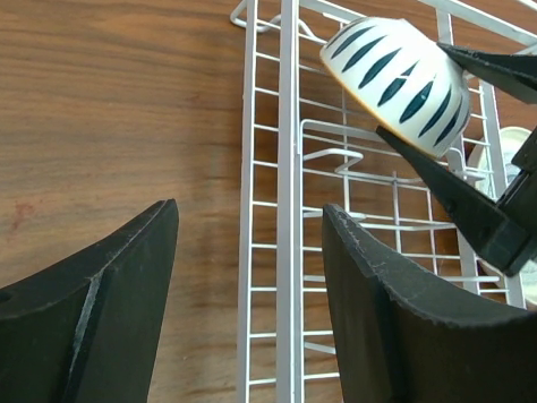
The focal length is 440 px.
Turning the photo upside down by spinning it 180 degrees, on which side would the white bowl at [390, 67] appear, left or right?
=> left
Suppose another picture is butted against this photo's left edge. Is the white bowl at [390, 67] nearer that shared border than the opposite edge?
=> no
